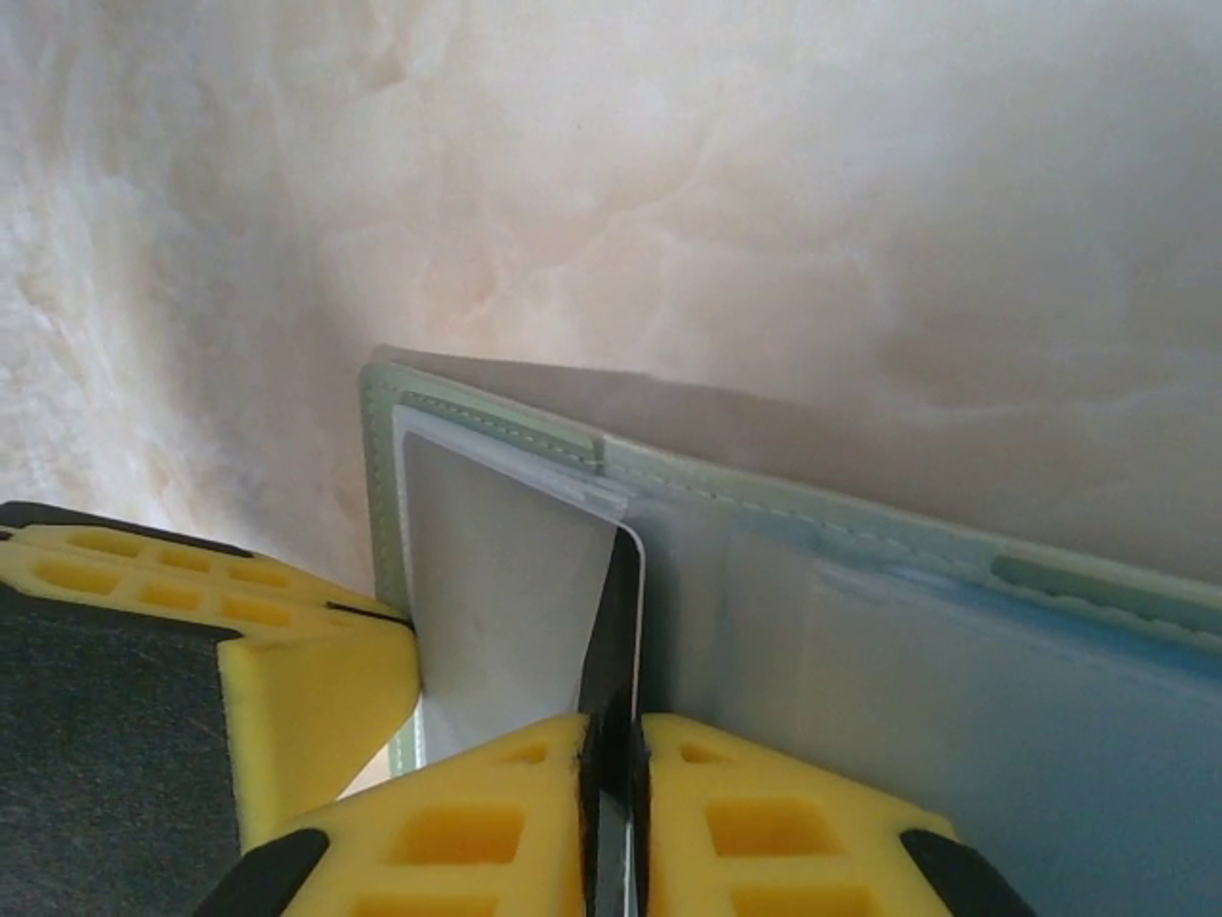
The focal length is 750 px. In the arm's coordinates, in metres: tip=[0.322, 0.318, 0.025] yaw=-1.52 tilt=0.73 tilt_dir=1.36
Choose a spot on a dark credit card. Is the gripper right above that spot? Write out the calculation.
Dark credit card: at (627, 612)
Going straight down, the gripper lands at: (616, 750)
Offset right in the image ≈ -0.002 m
Offset up in the image ≈ 0.017 m
Image right, in the arm's axes = (cos(yaw), sin(yaw)) = (cos(-1.52), sin(-1.52)) = (0.051, -0.999)
Image up, in the arm's axes = (-sin(yaw), cos(yaw)) = (0.999, 0.051)
Move = offset right × image right + offset up × image up = -0.002 × (0.051, -0.999) + 0.017 × (0.999, 0.051) = (0.017, 0.003) m
Goal = tip + move = (0.322, 0.318) + (0.017, 0.003) = (0.339, 0.321) m
Length of the move = √(0.017² + 0.003²) = 0.017 m
Lined up (within 0.02 m)? 0.017 < 0.02, so yes
